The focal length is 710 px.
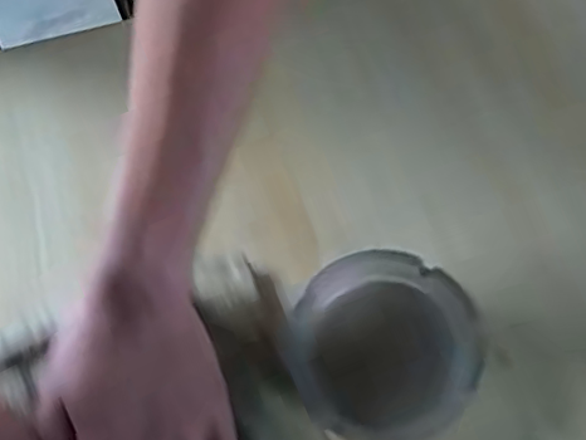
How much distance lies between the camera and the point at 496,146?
46.2cm

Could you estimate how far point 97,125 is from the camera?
1.543ft

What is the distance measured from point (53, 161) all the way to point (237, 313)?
0.17 metres

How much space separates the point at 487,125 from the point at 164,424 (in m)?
0.28

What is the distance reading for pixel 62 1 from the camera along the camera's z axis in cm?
129.0

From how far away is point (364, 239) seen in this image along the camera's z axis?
0.44m

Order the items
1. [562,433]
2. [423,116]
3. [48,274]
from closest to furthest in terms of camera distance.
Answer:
[562,433]
[48,274]
[423,116]

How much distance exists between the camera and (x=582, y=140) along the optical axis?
466 mm

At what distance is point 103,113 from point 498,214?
0.27 m

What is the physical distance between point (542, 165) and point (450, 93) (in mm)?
81

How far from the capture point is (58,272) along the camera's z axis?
432 mm

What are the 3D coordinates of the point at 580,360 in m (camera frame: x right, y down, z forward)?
(0.161, 0.079, 0.400)

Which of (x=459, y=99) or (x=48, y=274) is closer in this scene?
(x=48, y=274)

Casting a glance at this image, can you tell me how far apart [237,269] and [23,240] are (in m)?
0.14

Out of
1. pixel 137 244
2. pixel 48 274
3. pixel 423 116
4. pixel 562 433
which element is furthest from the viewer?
pixel 423 116

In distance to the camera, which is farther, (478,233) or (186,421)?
(478,233)

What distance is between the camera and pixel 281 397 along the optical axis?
38.9 cm

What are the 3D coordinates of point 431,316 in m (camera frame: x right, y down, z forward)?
(0.077, 0.053, 0.392)

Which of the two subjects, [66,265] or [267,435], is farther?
[66,265]

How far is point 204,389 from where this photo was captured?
0.38 metres

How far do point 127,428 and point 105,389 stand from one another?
0.02m

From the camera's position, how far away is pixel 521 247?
43.2 centimetres

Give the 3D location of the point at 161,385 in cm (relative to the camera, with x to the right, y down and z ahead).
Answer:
(-6.8, 8.6, 36.8)
